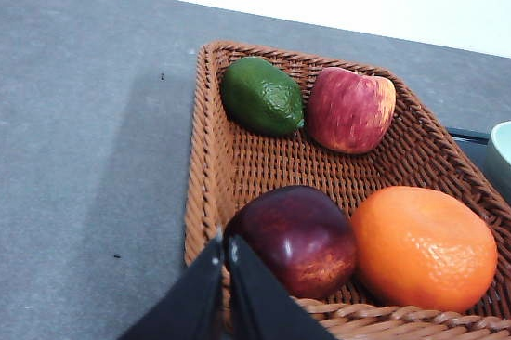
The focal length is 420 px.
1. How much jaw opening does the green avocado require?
I'd estimate 5.8 cm.
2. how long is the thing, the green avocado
close to 8.1 cm
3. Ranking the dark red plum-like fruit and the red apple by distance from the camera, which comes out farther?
The red apple is deeper.
